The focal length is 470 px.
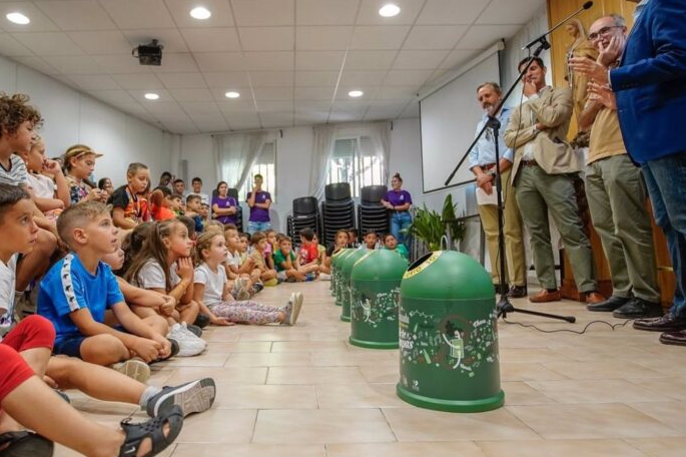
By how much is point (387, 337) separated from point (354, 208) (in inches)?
269

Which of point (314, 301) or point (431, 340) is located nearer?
point (431, 340)

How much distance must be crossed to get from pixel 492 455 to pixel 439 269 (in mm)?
512

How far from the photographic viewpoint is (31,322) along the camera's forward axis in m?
1.14

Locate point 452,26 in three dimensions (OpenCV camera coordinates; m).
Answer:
(1.16, -2.20, 5.24)

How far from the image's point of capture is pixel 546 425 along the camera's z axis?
132 cm

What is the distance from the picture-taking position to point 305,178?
389 inches

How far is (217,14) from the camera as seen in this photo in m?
4.51

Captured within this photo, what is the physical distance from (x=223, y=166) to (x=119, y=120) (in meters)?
2.71

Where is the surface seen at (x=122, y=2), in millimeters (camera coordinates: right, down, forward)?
(-2088, -2138, 4145)

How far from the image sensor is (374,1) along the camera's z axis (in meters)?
4.52

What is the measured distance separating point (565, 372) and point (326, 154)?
326 inches

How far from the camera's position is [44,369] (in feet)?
3.64

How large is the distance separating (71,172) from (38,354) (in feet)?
9.42

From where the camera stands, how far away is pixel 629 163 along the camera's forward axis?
2841mm

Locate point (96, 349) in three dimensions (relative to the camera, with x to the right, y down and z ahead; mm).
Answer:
(-845, 413, 1530)

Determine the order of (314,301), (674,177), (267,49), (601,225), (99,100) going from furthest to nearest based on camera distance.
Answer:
(99,100)
(267,49)
(314,301)
(601,225)
(674,177)

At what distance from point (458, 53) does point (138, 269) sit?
5.00m

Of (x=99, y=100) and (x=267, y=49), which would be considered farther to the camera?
(x=99, y=100)

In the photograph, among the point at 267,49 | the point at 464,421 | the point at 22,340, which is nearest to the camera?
the point at 22,340

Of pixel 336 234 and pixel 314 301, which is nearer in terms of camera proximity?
pixel 314 301

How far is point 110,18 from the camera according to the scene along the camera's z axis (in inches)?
175

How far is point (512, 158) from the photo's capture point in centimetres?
394
